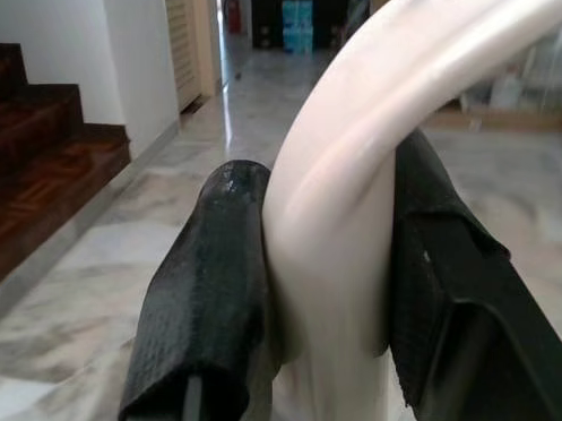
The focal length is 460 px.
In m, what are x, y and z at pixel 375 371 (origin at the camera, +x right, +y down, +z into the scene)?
(0.016, 0.027, 0.078)

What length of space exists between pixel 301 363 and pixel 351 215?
2.9 centimetres

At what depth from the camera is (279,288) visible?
0.069 m

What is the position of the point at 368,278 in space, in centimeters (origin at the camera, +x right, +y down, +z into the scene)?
(1.2, 1.0, 6.6)

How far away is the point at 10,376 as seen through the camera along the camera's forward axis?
1.033 metres

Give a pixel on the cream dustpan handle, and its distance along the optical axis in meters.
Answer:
(354, 255), 0.063 meters

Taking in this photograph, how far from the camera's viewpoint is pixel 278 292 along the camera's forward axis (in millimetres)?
69

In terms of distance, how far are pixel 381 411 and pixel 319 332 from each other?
0.086ft

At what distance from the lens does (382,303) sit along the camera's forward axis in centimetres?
7.0

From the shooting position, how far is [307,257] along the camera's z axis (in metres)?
0.063

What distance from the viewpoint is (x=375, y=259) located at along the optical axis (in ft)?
0.214

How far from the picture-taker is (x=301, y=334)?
0.236 ft

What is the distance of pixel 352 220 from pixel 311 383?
0.107ft

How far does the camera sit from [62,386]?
1013 mm
